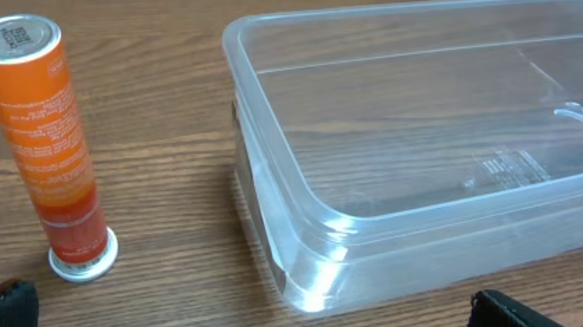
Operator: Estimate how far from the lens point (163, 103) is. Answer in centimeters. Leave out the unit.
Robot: 31.6
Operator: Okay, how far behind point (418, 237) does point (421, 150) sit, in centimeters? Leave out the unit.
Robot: 12.6
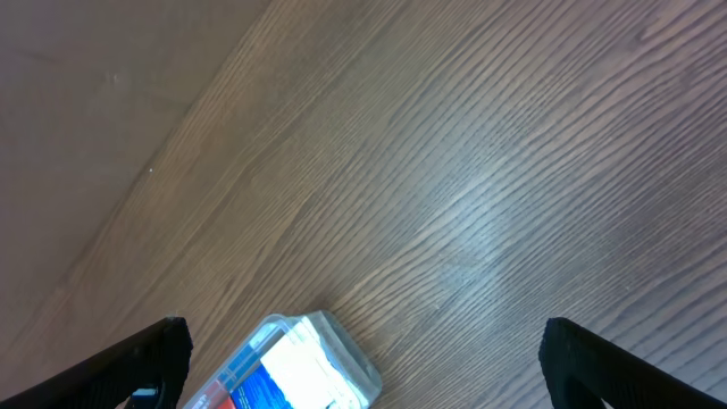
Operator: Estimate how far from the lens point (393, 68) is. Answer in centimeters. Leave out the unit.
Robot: 42.1
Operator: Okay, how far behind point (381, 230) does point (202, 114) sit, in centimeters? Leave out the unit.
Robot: 13.2
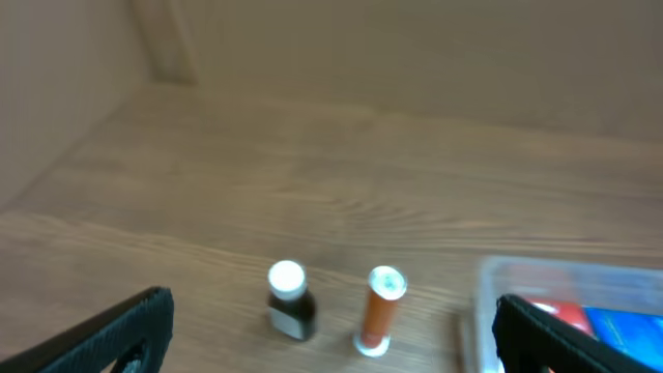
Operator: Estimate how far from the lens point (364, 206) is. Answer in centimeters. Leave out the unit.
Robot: 49.7
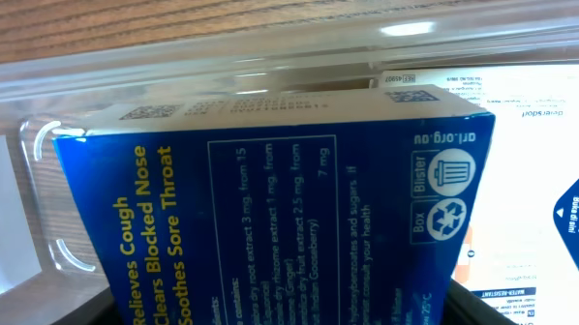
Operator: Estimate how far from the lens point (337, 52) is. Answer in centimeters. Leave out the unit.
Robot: 16.0
